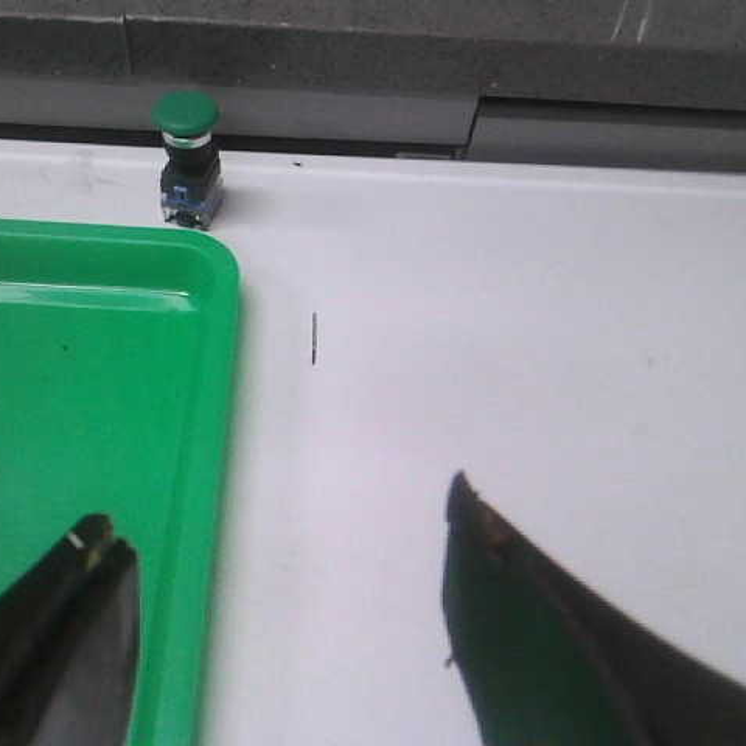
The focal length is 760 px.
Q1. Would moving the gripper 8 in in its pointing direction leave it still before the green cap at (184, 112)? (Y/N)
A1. Y

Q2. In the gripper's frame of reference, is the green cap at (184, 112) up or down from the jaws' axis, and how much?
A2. up 1.8 in

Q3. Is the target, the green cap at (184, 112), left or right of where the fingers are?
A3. left

